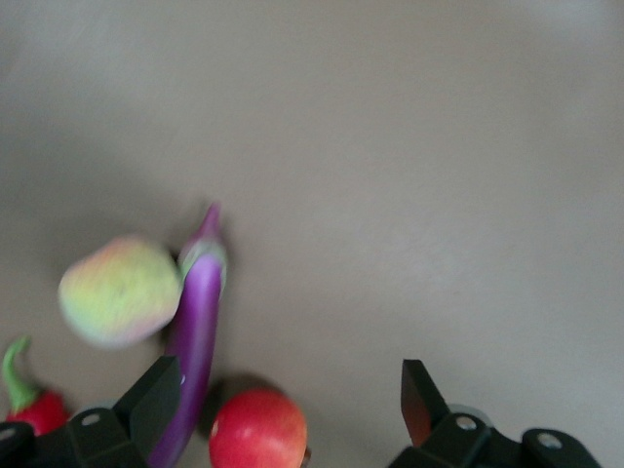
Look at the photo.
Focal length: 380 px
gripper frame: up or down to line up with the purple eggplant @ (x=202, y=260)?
up
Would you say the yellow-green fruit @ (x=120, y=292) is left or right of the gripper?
left
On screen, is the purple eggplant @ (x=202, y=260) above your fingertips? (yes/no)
yes
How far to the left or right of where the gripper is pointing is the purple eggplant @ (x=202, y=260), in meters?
0.075 left
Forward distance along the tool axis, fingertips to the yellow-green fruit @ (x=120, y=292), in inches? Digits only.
3.2
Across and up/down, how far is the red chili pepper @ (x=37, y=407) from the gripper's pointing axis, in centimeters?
20.6 left, then 8.0 down
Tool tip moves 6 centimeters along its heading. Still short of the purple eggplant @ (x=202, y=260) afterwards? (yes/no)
yes
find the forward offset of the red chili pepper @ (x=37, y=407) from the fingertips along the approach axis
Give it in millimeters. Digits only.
121
